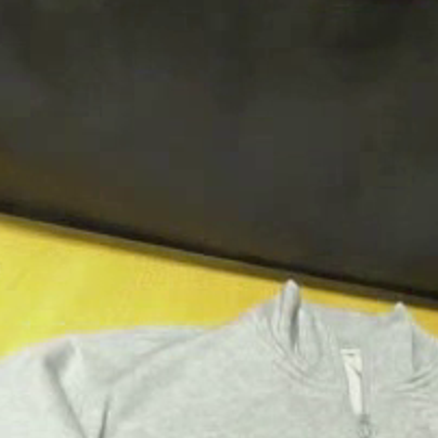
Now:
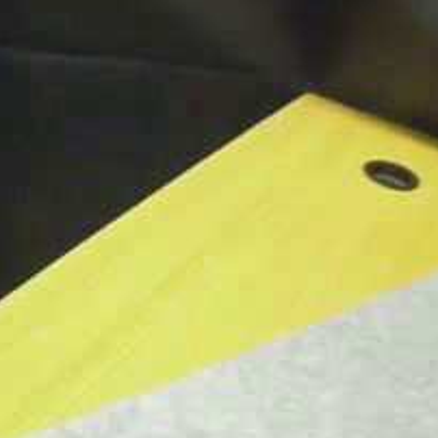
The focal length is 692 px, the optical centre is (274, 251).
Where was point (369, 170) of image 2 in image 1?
out of view
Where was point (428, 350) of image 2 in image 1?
out of view
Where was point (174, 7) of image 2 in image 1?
out of view
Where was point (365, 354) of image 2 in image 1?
out of view
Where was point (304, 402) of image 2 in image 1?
out of view
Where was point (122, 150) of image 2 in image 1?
out of view
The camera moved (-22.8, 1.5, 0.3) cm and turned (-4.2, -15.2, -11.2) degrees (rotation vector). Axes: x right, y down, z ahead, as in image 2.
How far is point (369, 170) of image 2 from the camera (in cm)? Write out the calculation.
Match in image 1: out of view, so can't triangulate
Depth ≈ 61.5 cm
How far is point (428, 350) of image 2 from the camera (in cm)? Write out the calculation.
Match in image 1: out of view, so can't triangulate
Depth ≈ 42.1 cm
